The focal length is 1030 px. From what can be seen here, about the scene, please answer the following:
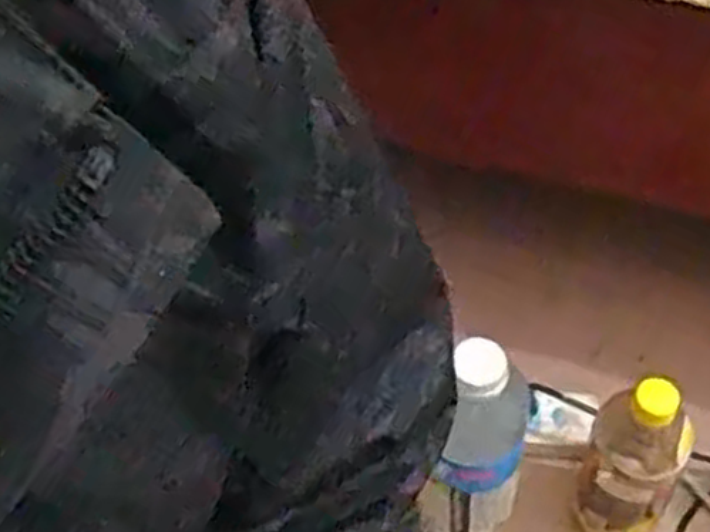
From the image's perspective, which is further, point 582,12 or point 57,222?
point 582,12

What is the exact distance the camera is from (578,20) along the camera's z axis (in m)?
0.667

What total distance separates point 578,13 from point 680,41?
6.7cm

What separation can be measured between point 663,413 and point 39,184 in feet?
2.082

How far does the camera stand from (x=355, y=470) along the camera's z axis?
1.112ft

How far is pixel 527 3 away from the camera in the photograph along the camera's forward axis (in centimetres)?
67.1

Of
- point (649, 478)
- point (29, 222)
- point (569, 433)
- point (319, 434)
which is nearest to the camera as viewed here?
point (29, 222)

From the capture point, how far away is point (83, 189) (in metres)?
0.142

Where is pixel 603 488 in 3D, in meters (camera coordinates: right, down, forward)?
(0.188, 0.168, 0.782)

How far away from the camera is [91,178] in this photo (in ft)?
0.467

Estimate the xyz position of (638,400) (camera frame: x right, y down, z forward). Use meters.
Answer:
(0.196, 0.093, 0.716)

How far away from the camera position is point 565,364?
95.8 centimetres

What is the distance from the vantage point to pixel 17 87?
14.2 cm

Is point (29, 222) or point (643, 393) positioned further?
point (643, 393)

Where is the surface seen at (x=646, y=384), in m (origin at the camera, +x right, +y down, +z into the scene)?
(0.203, 0.082, 0.718)

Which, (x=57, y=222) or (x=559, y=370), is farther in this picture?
(x=559, y=370)

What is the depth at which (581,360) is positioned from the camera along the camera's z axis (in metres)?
0.956

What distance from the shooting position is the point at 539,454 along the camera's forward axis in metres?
0.896

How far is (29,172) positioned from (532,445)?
0.799 meters

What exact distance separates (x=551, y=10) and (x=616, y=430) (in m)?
0.297

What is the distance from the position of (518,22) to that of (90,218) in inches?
23.00

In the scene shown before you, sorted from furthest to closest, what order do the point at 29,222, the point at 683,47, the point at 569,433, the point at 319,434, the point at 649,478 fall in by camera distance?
1. the point at 569,433
2. the point at 649,478
3. the point at 683,47
4. the point at 319,434
5. the point at 29,222

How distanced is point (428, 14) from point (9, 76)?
59.5 centimetres
